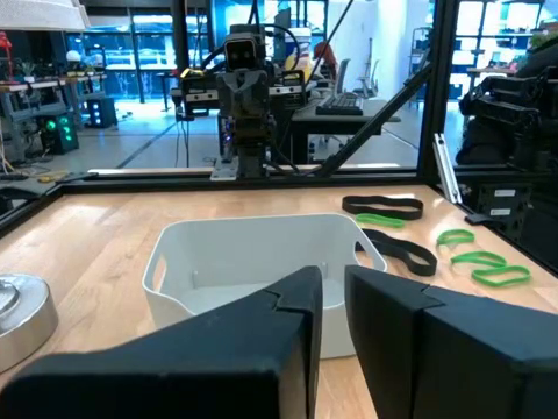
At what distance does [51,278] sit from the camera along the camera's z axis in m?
0.439

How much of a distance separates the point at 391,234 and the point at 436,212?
0.126 meters

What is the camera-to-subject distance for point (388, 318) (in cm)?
7.2

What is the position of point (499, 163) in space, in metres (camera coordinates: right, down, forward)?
(0.489, -0.102, 0.813)

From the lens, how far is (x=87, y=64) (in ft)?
12.992

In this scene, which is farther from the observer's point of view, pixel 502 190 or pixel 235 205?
pixel 502 190

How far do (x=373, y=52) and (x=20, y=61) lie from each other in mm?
3302

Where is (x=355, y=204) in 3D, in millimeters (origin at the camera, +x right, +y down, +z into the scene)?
(133, -9, 652)

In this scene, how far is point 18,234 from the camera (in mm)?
548

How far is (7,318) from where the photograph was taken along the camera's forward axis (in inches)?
12.84

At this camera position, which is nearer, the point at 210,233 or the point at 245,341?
the point at 245,341

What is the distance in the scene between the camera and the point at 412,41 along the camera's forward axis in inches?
146.23

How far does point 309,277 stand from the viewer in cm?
8.5

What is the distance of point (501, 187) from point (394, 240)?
0.395 metres

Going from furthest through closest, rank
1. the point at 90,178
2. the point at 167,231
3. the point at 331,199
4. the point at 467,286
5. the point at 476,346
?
the point at 90,178 → the point at 331,199 → the point at 467,286 → the point at 167,231 → the point at 476,346

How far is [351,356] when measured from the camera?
31.4 centimetres

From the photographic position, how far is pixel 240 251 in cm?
40.0

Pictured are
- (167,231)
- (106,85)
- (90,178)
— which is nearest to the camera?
(167,231)

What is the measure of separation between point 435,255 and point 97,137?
4.382 m

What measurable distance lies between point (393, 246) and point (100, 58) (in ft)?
14.310

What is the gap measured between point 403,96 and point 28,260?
656 millimetres

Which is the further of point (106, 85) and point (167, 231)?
point (106, 85)

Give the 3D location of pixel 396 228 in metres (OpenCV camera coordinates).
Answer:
(0.176, 0.029, 0.554)
